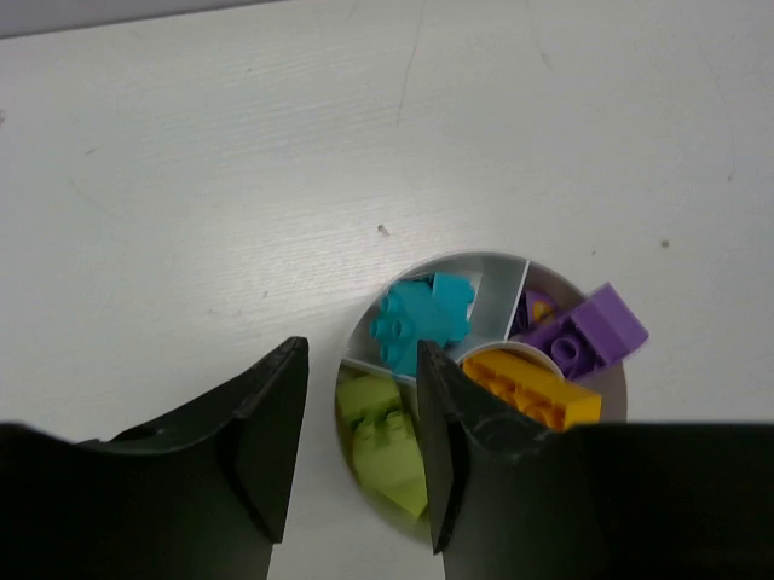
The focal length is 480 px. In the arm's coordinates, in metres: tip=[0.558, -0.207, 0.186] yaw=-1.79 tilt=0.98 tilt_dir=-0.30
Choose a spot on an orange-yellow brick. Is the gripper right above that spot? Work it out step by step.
Orange-yellow brick: at (533, 384)
Where the gripper would land: (348, 344)
Offset right in the image ≈ 0.072 m
Offset up in the image ≈ -0.015 m
Image right, in the arm's axes = (cos(yaw), sin(yaw)) = (cos(-1.79), sin(-1.79)) = (-0.217, -0.976)
Image up, in the arm's axes = (-sin(yaw), cos(yaw)) = (0.976, -0.217)
Move = offset right × image right + offset up × image up = 0.072 × (-0.217, -0.976) + (-0.015) × (0.976, -0.217) = (-0.030, -0.067) m
New position = tip + move = (0.558, -0.207) + (-0.030, -0.067) = (0.528, -0.274) m
Length of the move = √((-0.030)² + (-0.067)²) = 0.073 m
Lined up (within 0.02 m)? 0.073 ≥ 0.02, so no
